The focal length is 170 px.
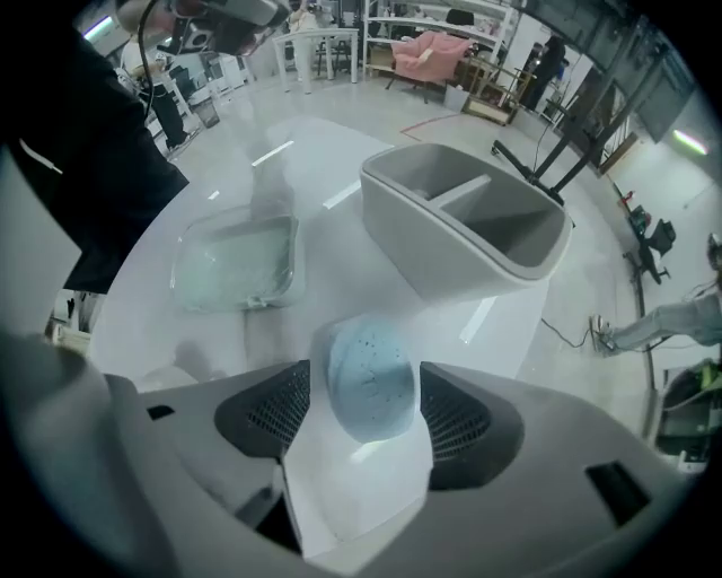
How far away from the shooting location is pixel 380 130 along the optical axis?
0.98 metres

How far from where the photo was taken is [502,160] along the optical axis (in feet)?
3.18

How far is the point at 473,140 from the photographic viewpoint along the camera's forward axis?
103.6 cm

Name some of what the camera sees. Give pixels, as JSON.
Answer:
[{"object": "soap dish", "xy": [238, 263]}]
